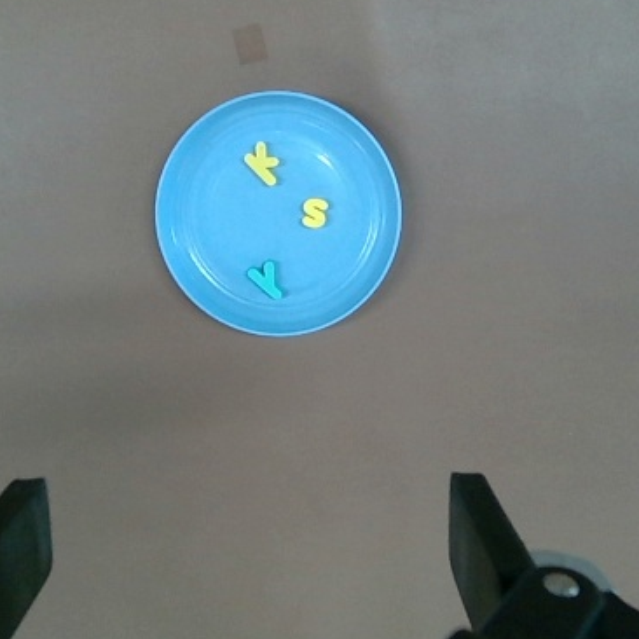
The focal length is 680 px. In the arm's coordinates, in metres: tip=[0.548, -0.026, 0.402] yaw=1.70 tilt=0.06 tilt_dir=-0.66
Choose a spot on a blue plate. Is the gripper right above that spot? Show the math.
Blue plate: at (280, 243)
Going straight down, the gripper lands at: (303, 245)
Gap right in the image: about -0.019 m
Gap up in the image: about 0.001 m
Image right, in the arm's axes = (cos(yaw), sin(yaw)) = (cos(1.70), sin(1.70)) = (-0.129, 0.992)
Image up, in the arm's axes = (-sin(yaw), cos(yaw)) = (-0.992, -0.129)
Move = gap right * image right + gap up * image up = -0.019 * (-0.129, 0.992) + 0.001 * (-0.992, -0.129) = (0.001, -0.019) m
Target = tip + move = (0.548, -0.026) + (0.001, -0.019) = (0.549, -0.045) m
Distance to move = sqrt(0.001^2 + (-0.019)^2) = 0.019 m
Lined up (within 0.02 m)? 0.019 < 0.02, so yes
